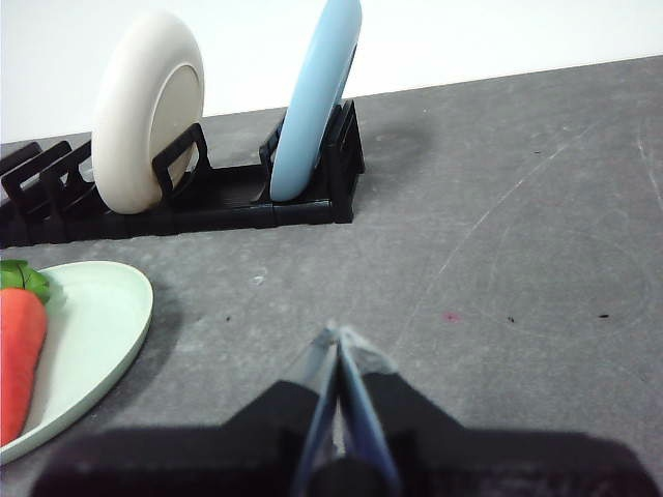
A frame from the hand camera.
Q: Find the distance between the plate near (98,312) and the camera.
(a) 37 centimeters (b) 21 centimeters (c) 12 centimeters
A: a
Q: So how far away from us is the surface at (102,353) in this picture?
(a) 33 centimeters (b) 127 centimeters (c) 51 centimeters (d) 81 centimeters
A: a
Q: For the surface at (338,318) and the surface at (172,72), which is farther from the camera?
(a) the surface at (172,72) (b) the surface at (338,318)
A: a
